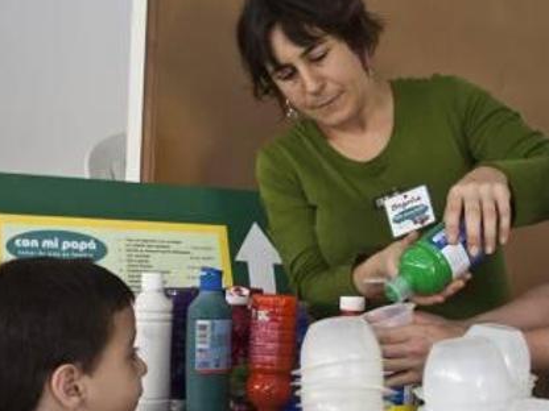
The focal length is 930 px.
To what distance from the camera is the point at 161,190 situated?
1661 mm

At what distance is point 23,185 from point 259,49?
0.44m

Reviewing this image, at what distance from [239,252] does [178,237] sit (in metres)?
0.12

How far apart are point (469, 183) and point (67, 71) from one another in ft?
14.7

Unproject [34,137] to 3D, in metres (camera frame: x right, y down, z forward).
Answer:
(-1.37, -0.39, 5.61)

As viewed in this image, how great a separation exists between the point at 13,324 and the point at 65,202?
51cm

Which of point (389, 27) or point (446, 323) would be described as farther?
point (389, 27)

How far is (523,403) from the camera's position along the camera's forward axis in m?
0.68

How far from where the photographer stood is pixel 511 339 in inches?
32.1

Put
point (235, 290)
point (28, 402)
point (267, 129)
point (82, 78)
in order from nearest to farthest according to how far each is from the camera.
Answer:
point (28, 402)
point (235, 290)
point (267, 129)
point (82, 78)

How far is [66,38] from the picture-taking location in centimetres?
535

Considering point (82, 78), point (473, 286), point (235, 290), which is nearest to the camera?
point (235, 290)

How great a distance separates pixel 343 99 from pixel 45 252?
1.73ft

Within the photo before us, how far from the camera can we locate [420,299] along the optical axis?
113 cm

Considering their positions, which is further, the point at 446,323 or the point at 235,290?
the point at 235,290

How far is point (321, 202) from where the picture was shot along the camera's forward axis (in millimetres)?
1536

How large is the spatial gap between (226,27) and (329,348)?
1.27m

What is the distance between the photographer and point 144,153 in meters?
1.86

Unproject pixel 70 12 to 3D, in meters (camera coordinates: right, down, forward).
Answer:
(-1.10, -1.05, 5.33)

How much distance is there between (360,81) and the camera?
1.51 metres

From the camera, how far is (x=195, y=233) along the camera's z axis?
1667 millimetres

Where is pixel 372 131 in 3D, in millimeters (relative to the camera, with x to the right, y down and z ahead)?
(167, -127, 1581)

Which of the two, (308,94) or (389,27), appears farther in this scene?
(389,27)
